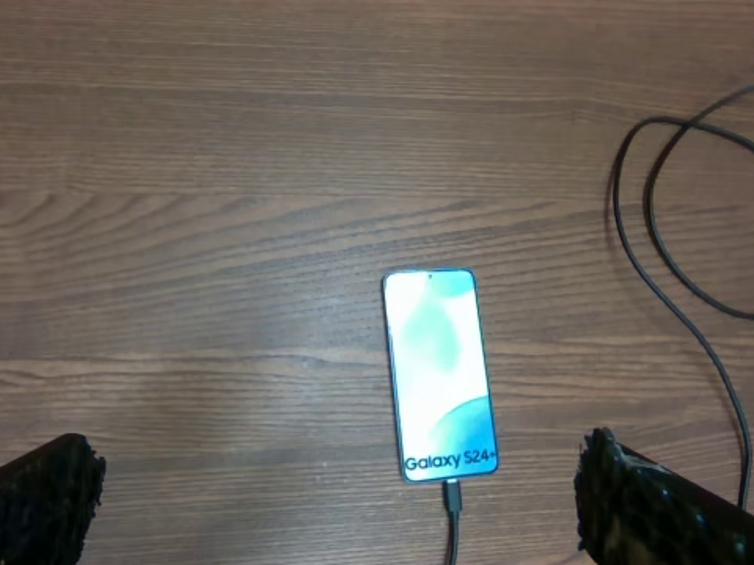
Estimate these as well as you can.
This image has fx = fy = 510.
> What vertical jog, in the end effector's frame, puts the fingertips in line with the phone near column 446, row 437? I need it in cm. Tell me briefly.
Move 19.8 cm down.
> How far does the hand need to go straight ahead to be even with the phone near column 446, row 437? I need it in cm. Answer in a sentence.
Only counting the approach direction, the phone near column 446, row 437 is forward of the fingertip plane by 22.0 cm.
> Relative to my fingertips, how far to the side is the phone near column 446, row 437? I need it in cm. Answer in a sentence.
Taken left-right from the claw, the phone near column 446, row 437 is located 7.6 cm to the right.
